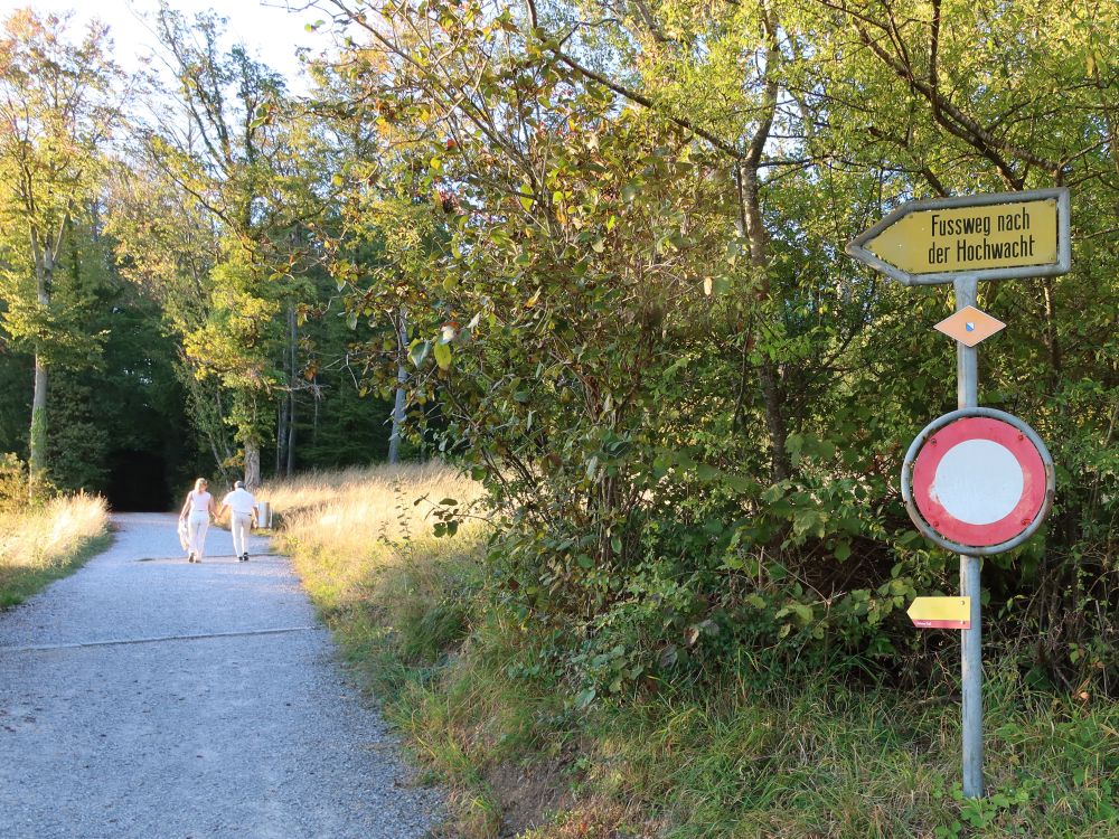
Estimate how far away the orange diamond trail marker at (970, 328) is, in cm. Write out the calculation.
Edges: (934, 326), (1005, 325)
Real size across the view ≈ 24.4 cm
Size in pixels = √((1005 - 934)² + (326 - 325)²) = 71 px
Focal length ≈ 860 px
Depth = focal length × real size / size in pixels = 860 × 24.4 / 71 = 295.5 cm
